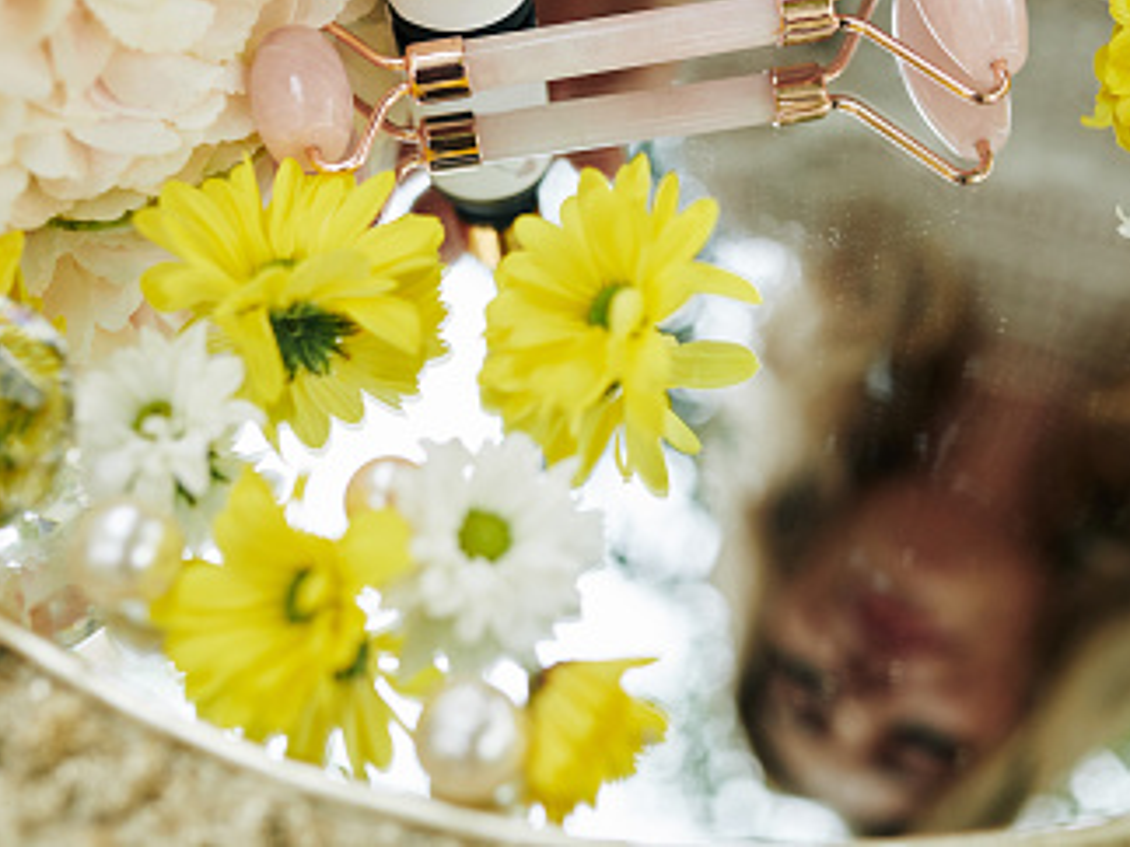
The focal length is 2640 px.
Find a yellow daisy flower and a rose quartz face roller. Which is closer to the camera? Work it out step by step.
Yellow daisy flower: pixel (606, 323), depth ~ 43.7 cm
Rose quartz face roller: pixel (928, 47), depth ~ 50.1 cm
Compare the depths: 43.7 < 50.1
Closer to the camera: yellow daisy flower
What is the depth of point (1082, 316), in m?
0.474
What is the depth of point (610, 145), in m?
0.499
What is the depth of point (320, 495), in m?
0.443
